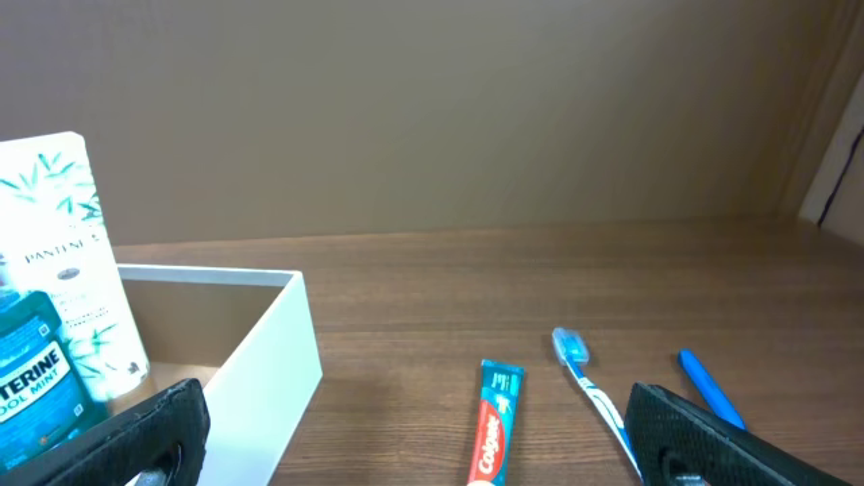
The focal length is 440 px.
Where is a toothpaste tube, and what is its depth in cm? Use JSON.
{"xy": [502, 375], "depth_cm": 34.8}
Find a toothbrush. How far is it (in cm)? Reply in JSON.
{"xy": [571, 350], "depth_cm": 37.2}
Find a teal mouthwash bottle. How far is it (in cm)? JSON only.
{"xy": [49, 411], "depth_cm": 26.3}
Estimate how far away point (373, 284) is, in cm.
50.3
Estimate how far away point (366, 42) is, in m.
0.518
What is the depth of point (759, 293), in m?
0.453
